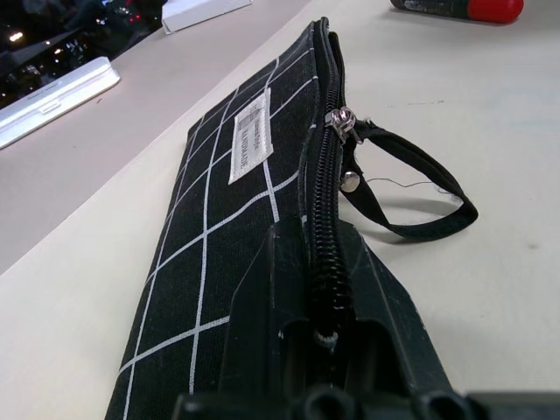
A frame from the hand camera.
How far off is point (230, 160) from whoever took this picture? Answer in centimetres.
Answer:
~17.1 centimetres.
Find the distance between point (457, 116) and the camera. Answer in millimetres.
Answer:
~181 millimetres.
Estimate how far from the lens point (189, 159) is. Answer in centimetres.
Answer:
~22.7 centimetres.
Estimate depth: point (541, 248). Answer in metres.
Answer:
~0.118 metres.
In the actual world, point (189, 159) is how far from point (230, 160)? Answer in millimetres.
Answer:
~67 millimetres.
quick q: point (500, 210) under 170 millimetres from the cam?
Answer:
Yep.
